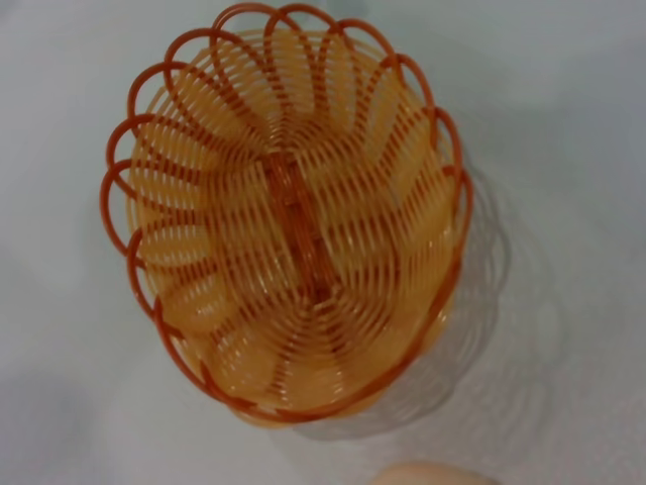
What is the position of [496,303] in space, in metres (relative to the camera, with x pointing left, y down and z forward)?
(-0.068, 0.024, 0.251)

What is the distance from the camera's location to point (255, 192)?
10.50 inches

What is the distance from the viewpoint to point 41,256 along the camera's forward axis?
12.17 inches

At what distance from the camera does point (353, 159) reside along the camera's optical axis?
0.267 m

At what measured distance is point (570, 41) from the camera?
0.310 meters

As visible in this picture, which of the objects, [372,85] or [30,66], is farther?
[30,66]

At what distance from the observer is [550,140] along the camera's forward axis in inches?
11.29

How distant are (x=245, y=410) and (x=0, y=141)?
0.245 metres

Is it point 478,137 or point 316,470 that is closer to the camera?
point 316,470

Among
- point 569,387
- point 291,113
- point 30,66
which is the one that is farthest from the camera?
point 30,66

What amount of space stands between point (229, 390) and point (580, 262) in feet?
0.494

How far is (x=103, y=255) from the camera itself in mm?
303

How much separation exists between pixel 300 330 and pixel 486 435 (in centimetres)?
7.9

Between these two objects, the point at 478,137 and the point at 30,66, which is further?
the point at 30,66

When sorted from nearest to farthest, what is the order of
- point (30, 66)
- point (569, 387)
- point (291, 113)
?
point (569, 387)
point (291, 113)
point (30, 66)

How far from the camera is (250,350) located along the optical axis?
0.231 meters

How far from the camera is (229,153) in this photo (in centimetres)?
27.9

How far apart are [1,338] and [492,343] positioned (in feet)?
0.733

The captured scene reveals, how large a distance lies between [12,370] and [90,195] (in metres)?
0.094

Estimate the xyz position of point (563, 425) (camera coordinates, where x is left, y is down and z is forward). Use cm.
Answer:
(-8.5, 6.6, 22.5)

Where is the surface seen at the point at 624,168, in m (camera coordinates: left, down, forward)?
(-0.130, -0.034, 0.273)

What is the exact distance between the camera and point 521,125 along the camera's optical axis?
293 millimetres

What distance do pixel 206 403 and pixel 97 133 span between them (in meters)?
0.171
